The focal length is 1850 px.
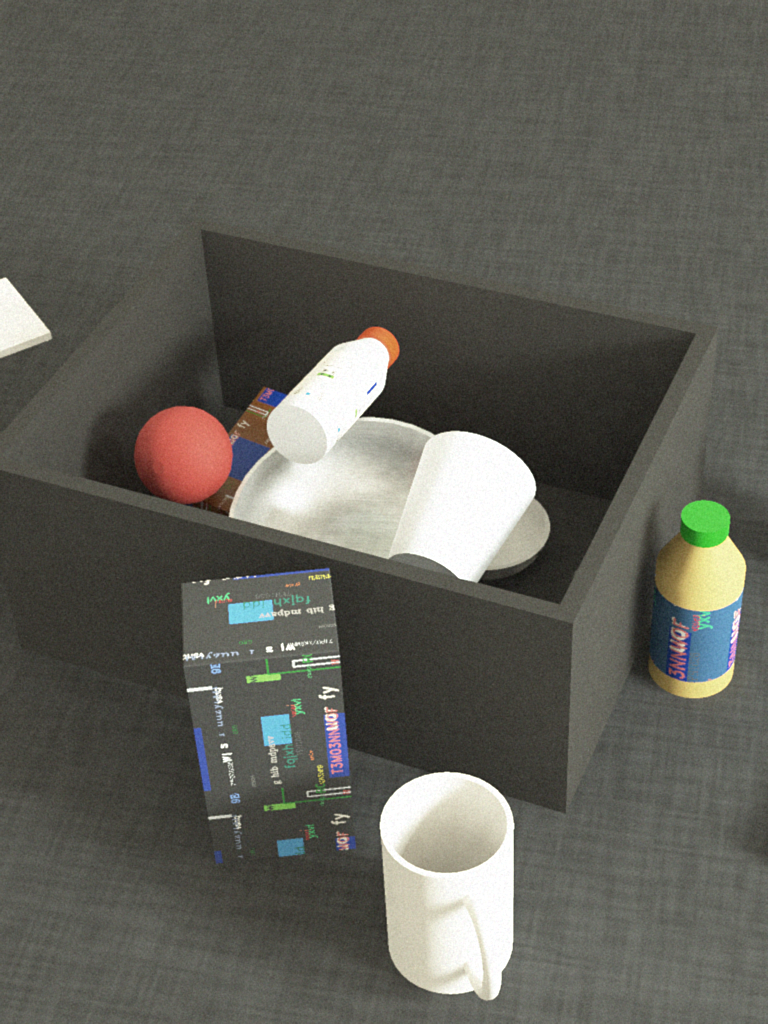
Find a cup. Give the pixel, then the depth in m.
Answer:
(461, 505), 1.131 m

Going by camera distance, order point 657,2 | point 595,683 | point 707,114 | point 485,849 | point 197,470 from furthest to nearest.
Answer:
point 657,2 > point 707,114 > point 197,470 > point 595,683 > point 485,849

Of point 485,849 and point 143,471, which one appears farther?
point 143,471

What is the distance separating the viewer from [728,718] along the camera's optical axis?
1213 mm

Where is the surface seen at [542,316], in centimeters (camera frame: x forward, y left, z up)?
(128.7, -11.0, 13.6)

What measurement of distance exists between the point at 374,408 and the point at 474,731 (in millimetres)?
348

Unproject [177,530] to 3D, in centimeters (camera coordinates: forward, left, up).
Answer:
(113.6, 12.7, -1.1)

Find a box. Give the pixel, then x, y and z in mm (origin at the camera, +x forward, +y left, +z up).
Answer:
(268, 714), at (1056, 66, -116)

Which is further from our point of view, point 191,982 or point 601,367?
point 601,367

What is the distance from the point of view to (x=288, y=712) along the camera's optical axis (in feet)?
3.47

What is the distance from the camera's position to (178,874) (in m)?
1.14

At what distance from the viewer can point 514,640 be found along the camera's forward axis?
42.34 inches

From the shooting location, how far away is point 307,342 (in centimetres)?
139.4

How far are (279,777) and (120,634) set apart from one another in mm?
192

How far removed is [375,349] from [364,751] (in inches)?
10.99

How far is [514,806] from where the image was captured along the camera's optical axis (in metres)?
1.17

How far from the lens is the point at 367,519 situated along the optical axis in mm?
1273

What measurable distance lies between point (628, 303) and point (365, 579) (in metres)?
0.56

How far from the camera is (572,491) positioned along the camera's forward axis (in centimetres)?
138.2
